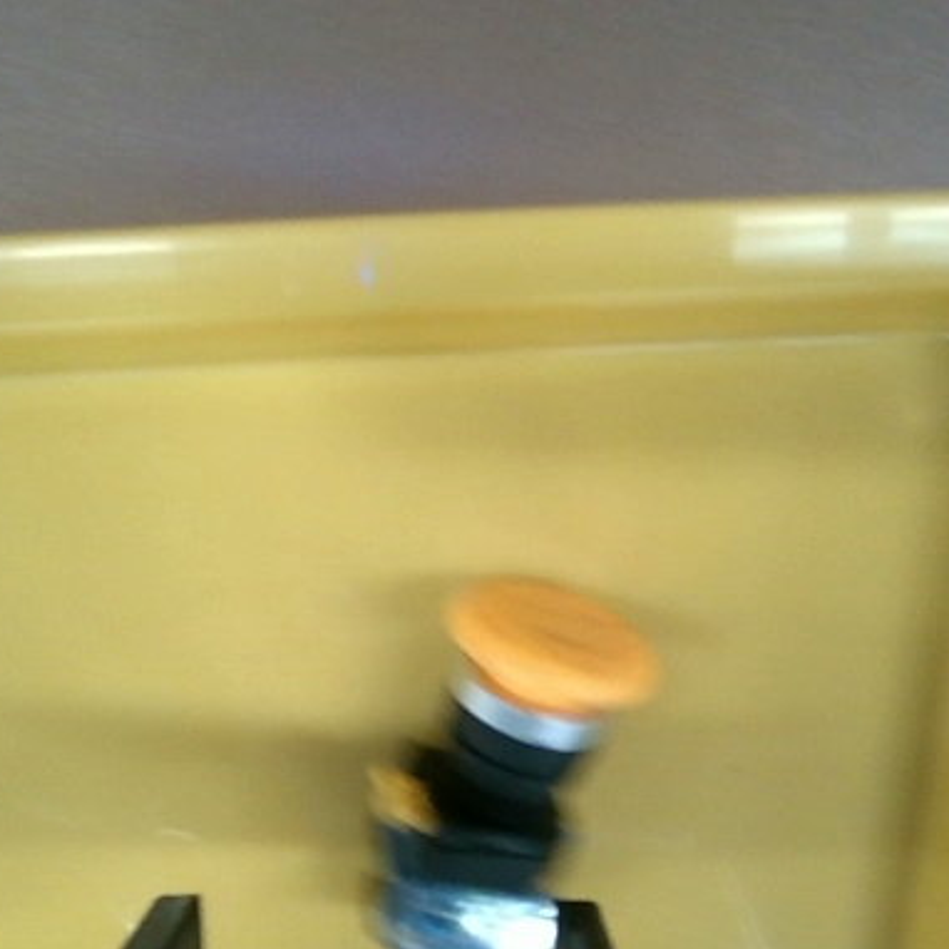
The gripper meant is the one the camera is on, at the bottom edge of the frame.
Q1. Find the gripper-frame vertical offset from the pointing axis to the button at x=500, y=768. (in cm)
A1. up by 2.6

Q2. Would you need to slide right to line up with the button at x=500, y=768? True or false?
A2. true

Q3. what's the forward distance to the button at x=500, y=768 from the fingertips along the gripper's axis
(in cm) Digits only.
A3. 1.9

